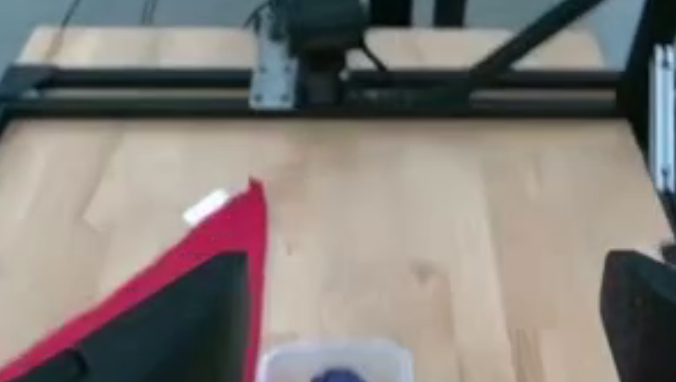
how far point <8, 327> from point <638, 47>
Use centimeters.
70.3 centimetres
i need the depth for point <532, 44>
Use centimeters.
80.3 centimetres
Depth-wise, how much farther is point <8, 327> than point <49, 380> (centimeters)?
60.6 centimetres
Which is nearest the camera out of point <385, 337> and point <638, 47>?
Point <385, 337>
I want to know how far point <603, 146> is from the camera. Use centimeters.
83.9 centimetres
